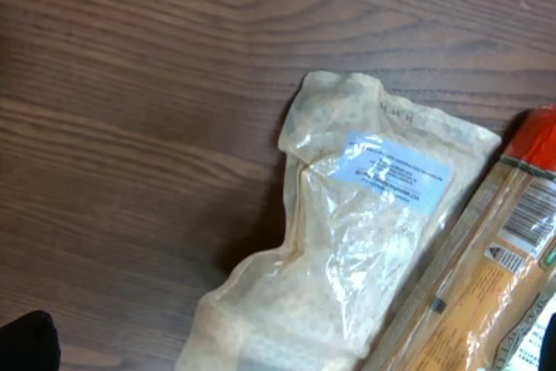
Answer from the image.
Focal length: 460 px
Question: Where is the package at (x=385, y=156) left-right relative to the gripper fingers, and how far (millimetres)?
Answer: About 58mm to the right, I think.

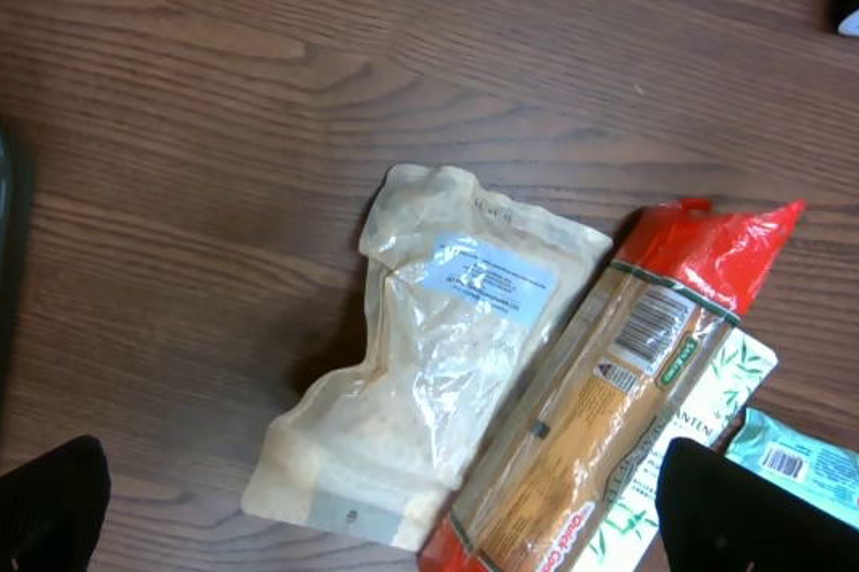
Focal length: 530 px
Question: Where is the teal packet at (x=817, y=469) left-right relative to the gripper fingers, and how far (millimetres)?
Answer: About 284mm to the right, I think.

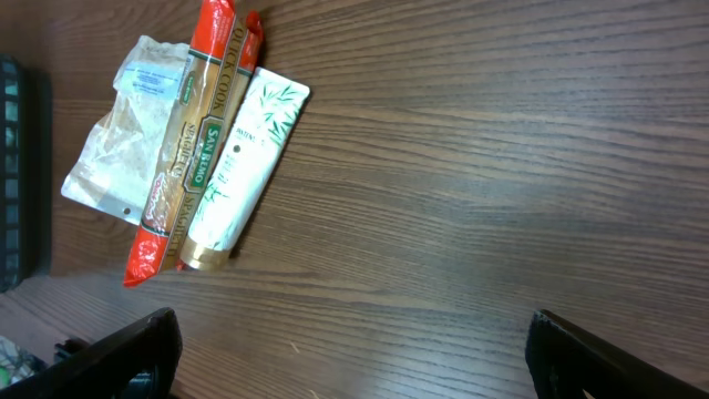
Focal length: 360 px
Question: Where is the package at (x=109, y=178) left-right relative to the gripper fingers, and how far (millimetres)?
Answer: About 295mm to the left, I think.

